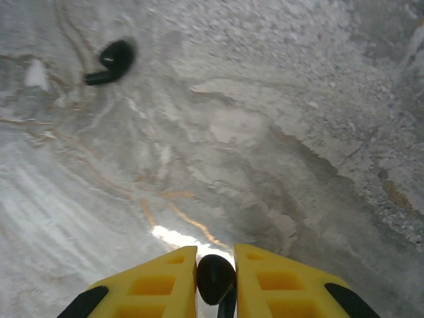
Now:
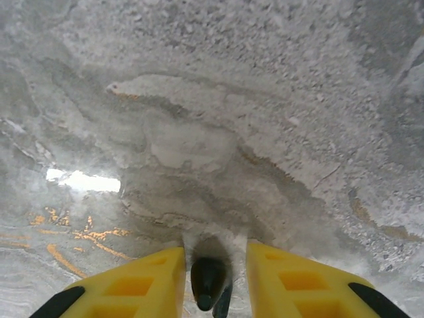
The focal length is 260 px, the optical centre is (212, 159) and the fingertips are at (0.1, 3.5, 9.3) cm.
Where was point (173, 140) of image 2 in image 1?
[225, 122]
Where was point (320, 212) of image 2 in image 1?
[350, 194]
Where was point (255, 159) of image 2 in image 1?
[283, 137]
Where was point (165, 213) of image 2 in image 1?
[215, 180]
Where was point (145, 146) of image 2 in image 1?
[207, 126]
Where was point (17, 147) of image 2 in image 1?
[139, 127]
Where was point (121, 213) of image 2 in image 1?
[187, 178]
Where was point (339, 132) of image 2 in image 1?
[356, 113]
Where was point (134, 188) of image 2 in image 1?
[197, 158]
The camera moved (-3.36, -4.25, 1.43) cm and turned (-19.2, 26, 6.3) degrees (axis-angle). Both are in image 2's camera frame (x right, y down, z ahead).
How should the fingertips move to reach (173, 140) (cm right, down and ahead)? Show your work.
In image 1: (225, 122)
Lens distortion: small
With the camera's turn undone = (225, 122) rotated by (19.2, -26, -6.3) degrees = (83, 21)
Parallax in y = 21 - 140 = -119 px
Pixels from centre = 21 - 159 = -138 px
Depth = (focal length · move down - pixels from centre · move ahead) / parallax = (260 · (-4.25) - (-138) · 1.43) / (-119) = (-1105 - (-197.34)) / (-119) = -907.66 / (-119) = 7.6 cm
Right of the camera = (x - centre x) · depth / focal length = (173 - 212) · 7.6 / 260 = -1.1 cm
Down from the camera = (y - centre y) · depth / focal length = (140 - 159) · 7.6 / 260 = -0.6 cm
From the fingertips = (right, down, depth) - fingertips = (-1.1, -0.6, 7.6) - (0.1, 3.5, 9.3) = (-1.2, -4.1, -1.7) cm
Between the fingers? no
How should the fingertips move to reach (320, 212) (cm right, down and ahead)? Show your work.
In image 1: (350, 194)
Lens distortion: small
With the camera's turn undone = (350, 194) rotated by (19.2, -26, -6.3) degrees = (219, 98)
Parallax in y = 98 - 212 = -114 px
Pixels from centre = 98 - 159 = -61 px
Depth = (focal length · move down - pixels from centre · move ahead) / parallax = (260 · (-4.25) - (-61) · 1.43) / (-114) = (-1105 - (-87.23)) / (-114) = -1017.77 / (-114) = 8.9 cm
Right of the camera = (x - centre x) · depth / focal length = (320 - 212) · 8.9 / 260 = 3.7 cm
Down from the camera = (y - centre y) · depth / focal length = (212 - 159) · 8.9 / 260 = 1.8 cm
From the fingertips = (right, down, depth) - fingertips = (3.7, 1.8, 8.9) - (0.1, 3.5, 9.3) = (3.6, -1.7, -0.4) cm
Between the fingers? maybe
